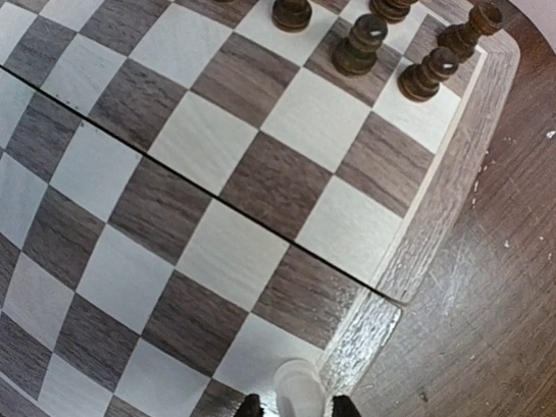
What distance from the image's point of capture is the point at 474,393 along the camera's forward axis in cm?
14.5

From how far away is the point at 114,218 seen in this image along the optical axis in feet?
0.378

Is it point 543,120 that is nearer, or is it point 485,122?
point 485,122

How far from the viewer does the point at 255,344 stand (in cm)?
11.6

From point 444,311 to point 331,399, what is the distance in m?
0.071

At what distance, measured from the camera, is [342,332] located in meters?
0.118

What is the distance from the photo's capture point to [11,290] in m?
0.111

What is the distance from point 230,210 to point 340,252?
0.135ft

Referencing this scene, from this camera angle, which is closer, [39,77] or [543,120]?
[39,77]

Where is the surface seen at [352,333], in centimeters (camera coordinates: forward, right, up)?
(11.8, 2.7, -4.6)

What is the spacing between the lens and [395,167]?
122mm

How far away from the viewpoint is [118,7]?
0.391ft

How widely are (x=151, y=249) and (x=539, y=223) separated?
0.193m

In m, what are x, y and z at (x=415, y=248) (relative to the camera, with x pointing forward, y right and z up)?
(0.121, 0.051, -0.014)

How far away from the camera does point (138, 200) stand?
0.116 meters

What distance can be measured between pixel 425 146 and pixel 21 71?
17.4 cm

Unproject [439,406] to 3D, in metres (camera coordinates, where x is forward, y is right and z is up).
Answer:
(0.144, 0.083, -0.102)

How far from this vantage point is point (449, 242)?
0.486 ft

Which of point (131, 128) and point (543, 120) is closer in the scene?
point (131, 128)

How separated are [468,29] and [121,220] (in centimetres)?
15.0

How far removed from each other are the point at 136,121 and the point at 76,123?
1.04 inches
